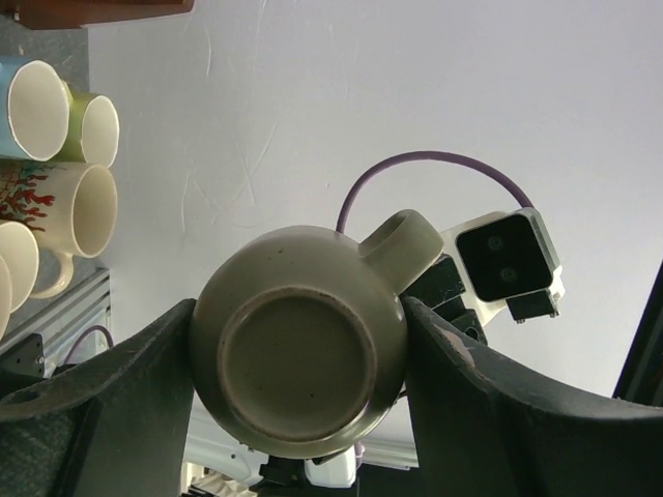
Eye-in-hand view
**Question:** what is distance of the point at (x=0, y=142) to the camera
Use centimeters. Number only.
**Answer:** 33.8

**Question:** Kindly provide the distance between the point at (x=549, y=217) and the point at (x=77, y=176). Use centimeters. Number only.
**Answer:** 68.0

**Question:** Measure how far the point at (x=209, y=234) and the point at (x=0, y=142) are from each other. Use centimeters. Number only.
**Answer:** 41.7

